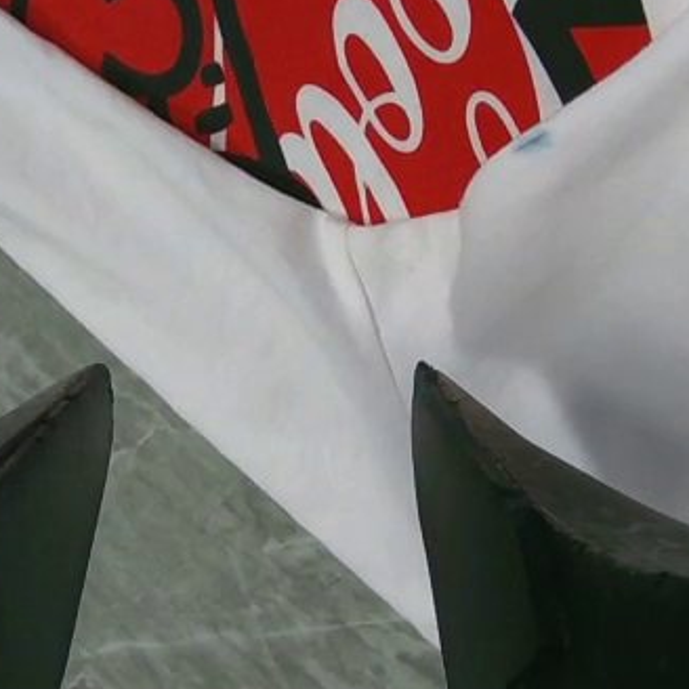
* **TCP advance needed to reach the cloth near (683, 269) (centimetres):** 3.0
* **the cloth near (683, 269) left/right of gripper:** right
